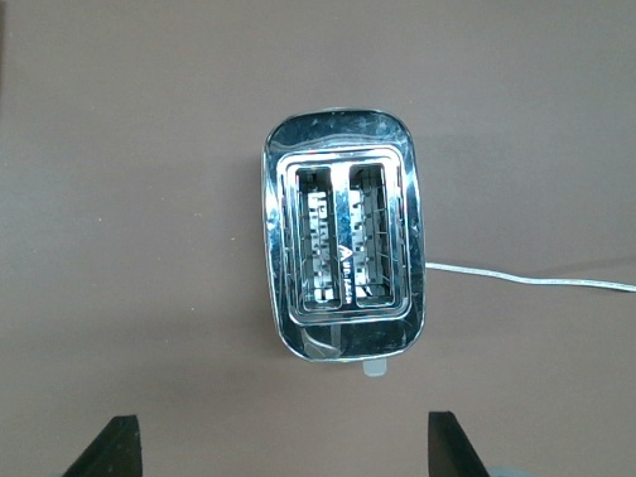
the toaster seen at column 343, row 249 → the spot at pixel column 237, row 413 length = 32.3 cm
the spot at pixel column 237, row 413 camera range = 66.5 cm
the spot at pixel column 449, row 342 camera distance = 66.1 cm
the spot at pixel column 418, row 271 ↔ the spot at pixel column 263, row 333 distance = 27.0 cm
